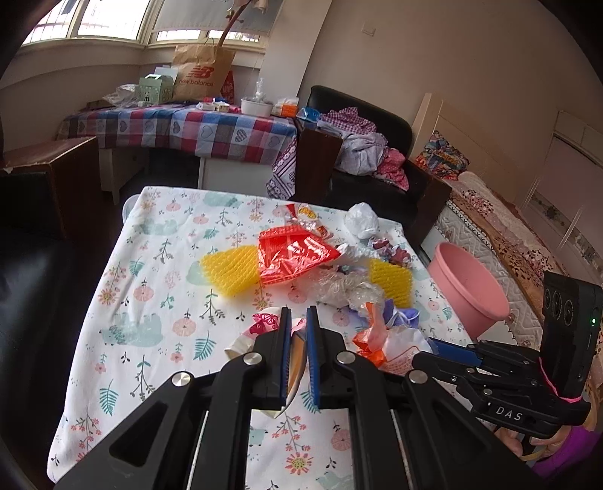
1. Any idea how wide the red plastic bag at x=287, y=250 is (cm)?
approx. 8.1 cm
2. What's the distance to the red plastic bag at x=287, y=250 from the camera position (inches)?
approx. 10.2 in
